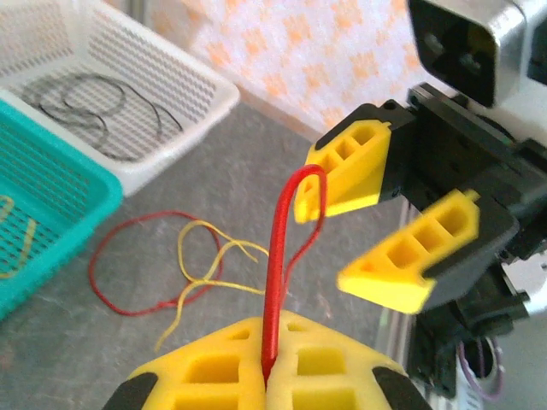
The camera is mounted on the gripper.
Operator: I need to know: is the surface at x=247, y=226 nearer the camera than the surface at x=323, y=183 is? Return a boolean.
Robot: false
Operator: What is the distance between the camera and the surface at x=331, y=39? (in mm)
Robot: 613mm
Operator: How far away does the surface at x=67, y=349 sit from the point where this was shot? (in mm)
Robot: 336mm
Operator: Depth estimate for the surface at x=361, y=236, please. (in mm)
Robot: 575mm
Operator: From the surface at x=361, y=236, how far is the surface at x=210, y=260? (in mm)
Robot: 267mm
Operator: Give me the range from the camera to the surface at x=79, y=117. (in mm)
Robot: 515mm
